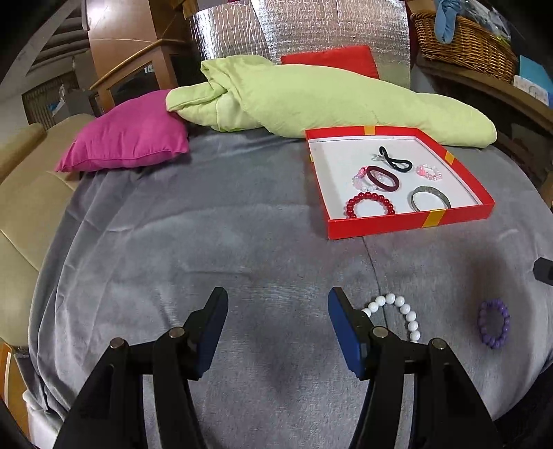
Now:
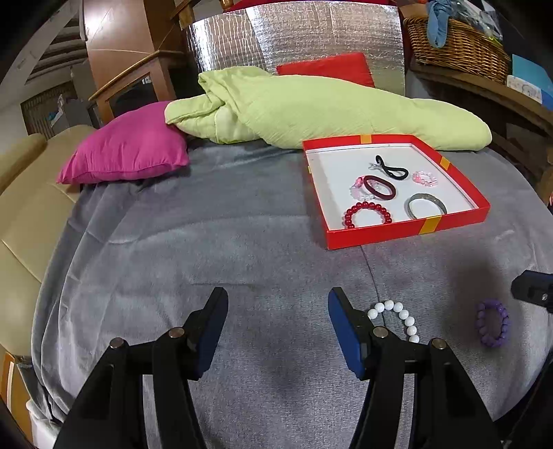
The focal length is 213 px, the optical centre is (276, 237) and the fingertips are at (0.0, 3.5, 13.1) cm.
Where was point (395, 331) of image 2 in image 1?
[396, 327]
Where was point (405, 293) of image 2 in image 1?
[407, 287]
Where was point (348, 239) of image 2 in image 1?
[349, 229]
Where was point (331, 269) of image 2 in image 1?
[332, 260]
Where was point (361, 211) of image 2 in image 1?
[364, 202]
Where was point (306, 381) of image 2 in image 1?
[302, 375]
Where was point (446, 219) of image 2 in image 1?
[449, 213]
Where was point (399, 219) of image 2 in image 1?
[402, 211]
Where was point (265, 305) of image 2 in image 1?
[262, 296]
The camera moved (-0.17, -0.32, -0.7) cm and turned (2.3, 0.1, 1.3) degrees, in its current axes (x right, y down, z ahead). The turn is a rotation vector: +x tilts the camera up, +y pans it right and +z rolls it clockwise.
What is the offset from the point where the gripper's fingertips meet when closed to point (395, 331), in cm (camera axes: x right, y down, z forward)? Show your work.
In image 1: (396, 327)
Lens distortion: too large to triangulate
Depth by eye ≈ 15.5 cm
Right of the camera ≈ 10.7 cm
Down from the camera ≈ 8.4 cm
From the fingertips = (right, down, depth) - fingertips = (10.7, 8.4, 15.5) - (0.0, 3.5, 13.1) = (10.7, 4.9, 2.4) cm
Would the fingertips close on that exact spot? no
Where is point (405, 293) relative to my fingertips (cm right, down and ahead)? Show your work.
In image 1: (407, 287)
Lens distortion: too large to triangulate
Depth by eye ≈ 17.7 cm
Right of the camera ≈ 12.9 cm
Down from the camera ≈ 5.5 cm
From the fingertips = (right, down, depth) - fingertips = (12.9, 5.5, 17.7) - (0.0, 3.5, 13.1) = (12.9, 2.0, 4.6) cm
Would the fingertips close on that exact spot? no
